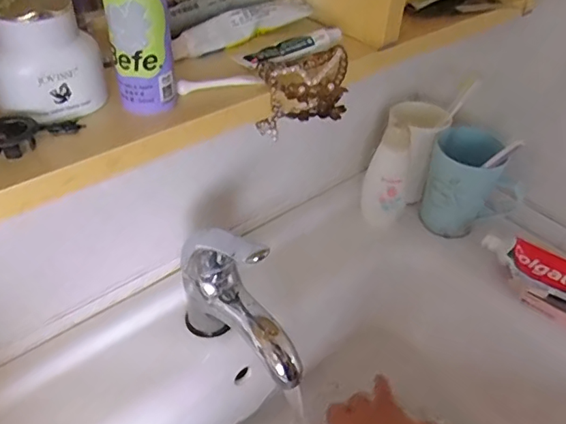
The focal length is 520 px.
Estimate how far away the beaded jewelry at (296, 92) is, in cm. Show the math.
Endpoints: (341, 45), (259, 133)
Actual size ≈ 8.7 cm
Size in the image = √((341 − 259)² + (133 − 45)²) = 120 px
Depth = focal length × actual size ÷ size in the image = 520 × 8.7 ÷ 120 = 37.7 cm
